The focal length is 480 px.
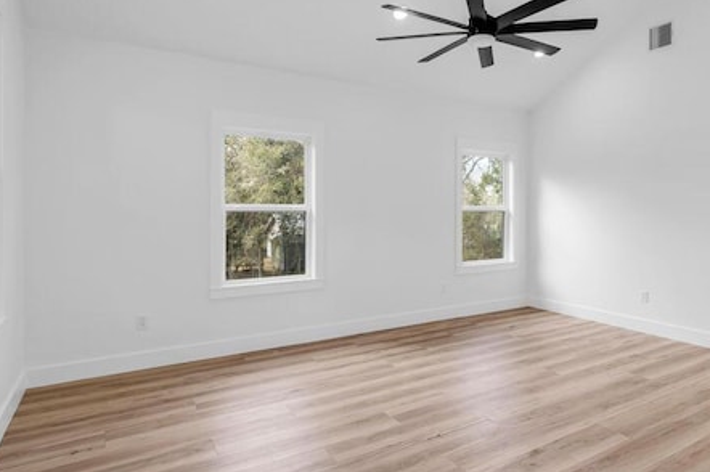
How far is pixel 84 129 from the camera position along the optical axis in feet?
13.3

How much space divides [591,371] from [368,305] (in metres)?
2.39

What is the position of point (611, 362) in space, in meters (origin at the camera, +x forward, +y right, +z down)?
(4.00, 2.27, 1.11)

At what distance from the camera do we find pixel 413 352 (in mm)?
4517

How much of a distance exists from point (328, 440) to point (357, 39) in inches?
136

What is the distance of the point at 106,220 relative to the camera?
4.15 metres

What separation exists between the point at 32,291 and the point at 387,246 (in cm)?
315

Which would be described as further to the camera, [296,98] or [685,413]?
[296,98]

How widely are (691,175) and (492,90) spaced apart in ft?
7.87

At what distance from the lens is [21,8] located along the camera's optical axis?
12.2 feet

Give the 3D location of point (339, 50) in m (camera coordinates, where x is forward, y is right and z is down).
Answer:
(4.59, -0.13, -1.80)

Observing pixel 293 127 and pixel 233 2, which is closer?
pixel 233 2

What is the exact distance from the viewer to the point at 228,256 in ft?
15.4

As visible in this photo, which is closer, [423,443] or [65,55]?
[423,443]

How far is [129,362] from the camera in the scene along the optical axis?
13.9 ft

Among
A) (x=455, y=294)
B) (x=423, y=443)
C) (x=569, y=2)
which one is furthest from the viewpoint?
(x=455, y=294)

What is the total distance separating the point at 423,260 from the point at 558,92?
9.18 ft

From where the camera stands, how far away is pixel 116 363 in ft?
13.8

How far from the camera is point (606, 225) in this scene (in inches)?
207

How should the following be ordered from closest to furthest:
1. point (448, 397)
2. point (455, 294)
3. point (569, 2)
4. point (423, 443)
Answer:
1. point (423, 443)
2. point (448, 397)
3. point (569, 2)
4. point (455, 294)

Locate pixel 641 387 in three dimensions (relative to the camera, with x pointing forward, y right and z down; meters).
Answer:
(3.39, 2.16, 1.14)

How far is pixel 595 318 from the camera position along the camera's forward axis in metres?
5.41

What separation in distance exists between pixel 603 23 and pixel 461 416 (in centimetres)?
435
